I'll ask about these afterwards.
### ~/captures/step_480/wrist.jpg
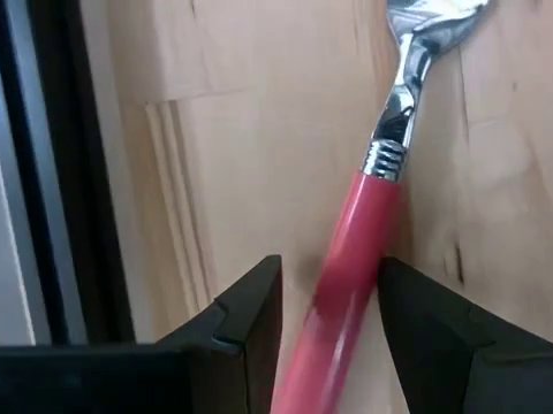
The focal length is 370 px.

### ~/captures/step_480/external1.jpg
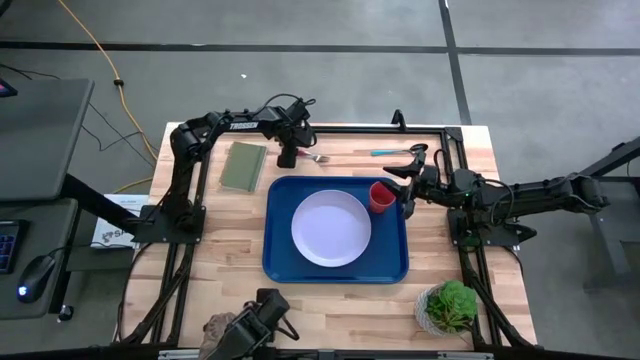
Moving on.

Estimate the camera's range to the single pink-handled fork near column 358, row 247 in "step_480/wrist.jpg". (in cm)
Approximately 9.3 centimetres.
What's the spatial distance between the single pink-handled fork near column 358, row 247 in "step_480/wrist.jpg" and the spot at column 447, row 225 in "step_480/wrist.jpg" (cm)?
Approximately 2.4 centimetres.
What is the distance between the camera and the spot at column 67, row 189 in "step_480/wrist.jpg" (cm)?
Approximately 11.4 centimetres.
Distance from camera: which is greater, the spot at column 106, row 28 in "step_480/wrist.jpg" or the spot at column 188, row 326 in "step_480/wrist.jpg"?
The spot at column 106, row 28 in "step_480/wrist.jpg".
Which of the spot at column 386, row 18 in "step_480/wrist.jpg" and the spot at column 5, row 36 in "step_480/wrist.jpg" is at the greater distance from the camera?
The spot at column 5, row 36 in "step_480/wrist.jpg".
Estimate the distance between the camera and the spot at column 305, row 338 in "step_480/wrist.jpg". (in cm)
Approximately 9.9 centimetres.
